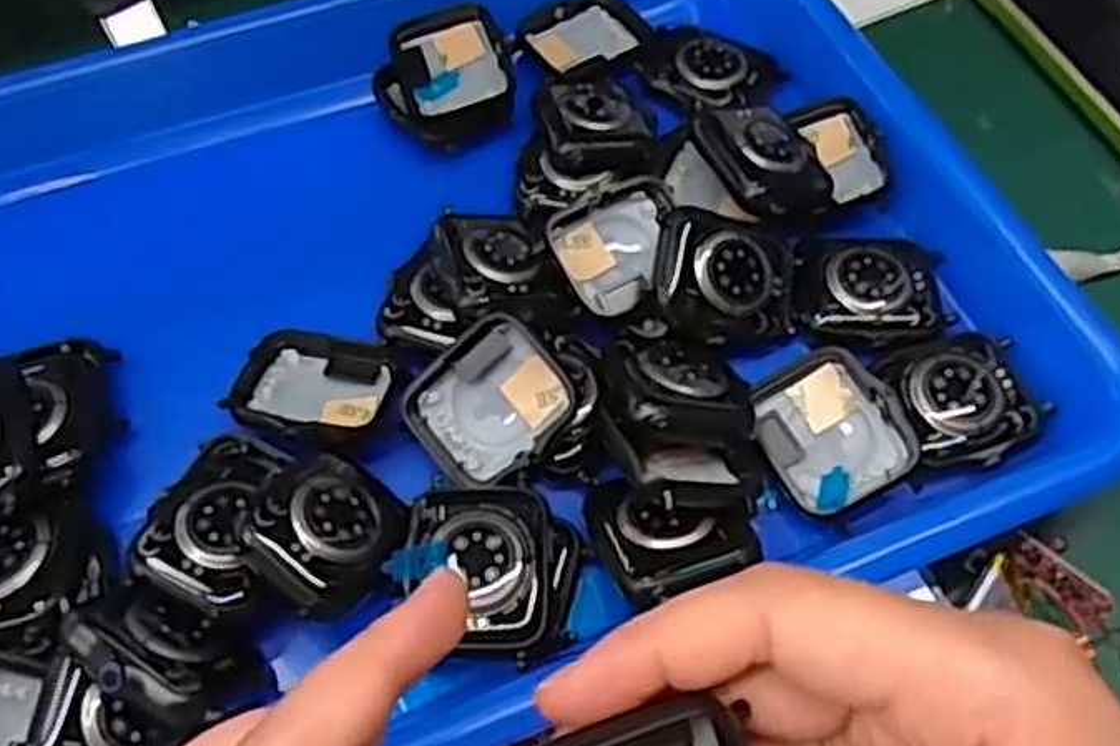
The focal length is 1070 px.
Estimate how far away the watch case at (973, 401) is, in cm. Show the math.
Edges: (934, 339), (998, 463)
Physical span ~ 3.8 cm
Apparent span = sqrt((998 - 934)**2 + (463 - 339)**2) = 140 px
Depth = focal length * physical span / apparent span = 1070 * 3.8 / 140 = 29.0 cm
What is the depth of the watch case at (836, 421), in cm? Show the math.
Edges: (793, 364), (874, 494)
Physical span ~ 4.2 cm
Apparent span = sqrt((874 - 793)**2 + (494 - 364)**2) = 153 px
Depth = focal length * physical span / apparent span = 1070 * 4.2 / 153 = 29.4 cm
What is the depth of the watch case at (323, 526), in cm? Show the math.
Edges: (373, 475), (271, 590)
Physical span ~ 3.8 cm
Apparent span = sqrt((373 - 271)**2 + (590 - 475)**2) = 154 px
Depth = focal length * physical span / apparent span = 1070 * 3.8 / 154 = 26.4 cm
